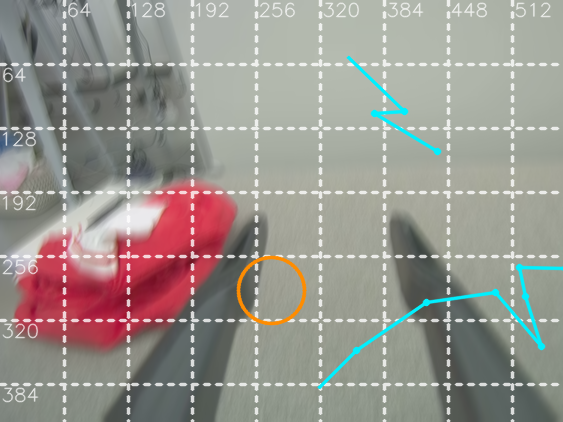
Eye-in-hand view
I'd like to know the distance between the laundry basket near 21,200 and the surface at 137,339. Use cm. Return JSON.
{"result_cm": 122.3}
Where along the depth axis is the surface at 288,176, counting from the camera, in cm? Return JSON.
{"result_cm": 46.3}
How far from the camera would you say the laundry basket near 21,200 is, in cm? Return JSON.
{"result_cm": 117.3}
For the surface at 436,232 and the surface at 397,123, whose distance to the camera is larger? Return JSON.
{"result": "surface at 397,123"}
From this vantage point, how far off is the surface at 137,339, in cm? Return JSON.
{"result_cm": 26.8}
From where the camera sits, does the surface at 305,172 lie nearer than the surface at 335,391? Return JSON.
{"result": false}
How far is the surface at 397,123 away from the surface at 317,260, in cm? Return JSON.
{"result_cm": 45.9}
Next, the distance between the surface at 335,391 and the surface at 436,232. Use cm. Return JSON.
{"result_cm": 18.5}
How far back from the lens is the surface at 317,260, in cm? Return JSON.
{"result_cm": 30.1}
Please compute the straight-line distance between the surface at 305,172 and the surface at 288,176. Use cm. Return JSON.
{"result_cm": 2.8}
